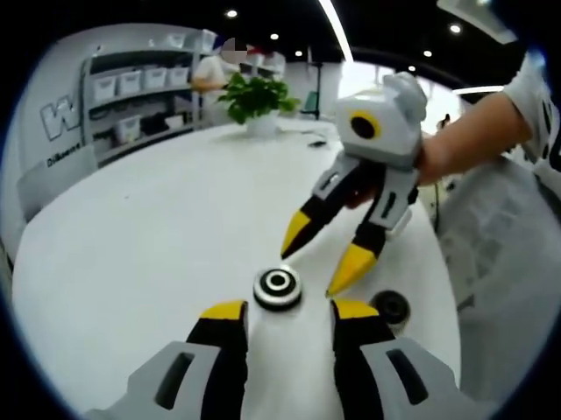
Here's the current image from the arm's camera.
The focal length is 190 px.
If I'm looking through this camera, how far away is the spot at column 259, row 297?
A) 302 mm
B) 138 mm
B
Looking at this photo, what's the depth of the spot at column 320, row 318?
A) 39 mm
B) 74 mm
C) 139 mm
C
Find the depth of the spot at column 190, row 207.
A) 181 mm
B) 275 mm
C) 119 mm
D) 78 mm
B
Is the spot at column 308, row 105 or is the spot at column 132, row 176 the farther one from the camera?
A) the spot at column 132, row 176
B) the spot at column 308, row 105
B
Could you estimate how far the spot at column 358, row 104 is from the camera?
A) 168 mm
B) 119 mm
B
Could you estimate how far the spot at column 308, row 346 is from the camera?
A) 72 mm
B) 118 mm
C) 192 mm
B
Estimate the true distance between the spot at column 259, row 297 and the spot at column 358, row 104.
A) 172 mm
B) 319 mm
A
how far apart the spot at column 320, row 318 and the spot at column 308, row 105
A) 9483 mm
B) 2177 mm
C) 19794 mm
D) 4543 mm
B
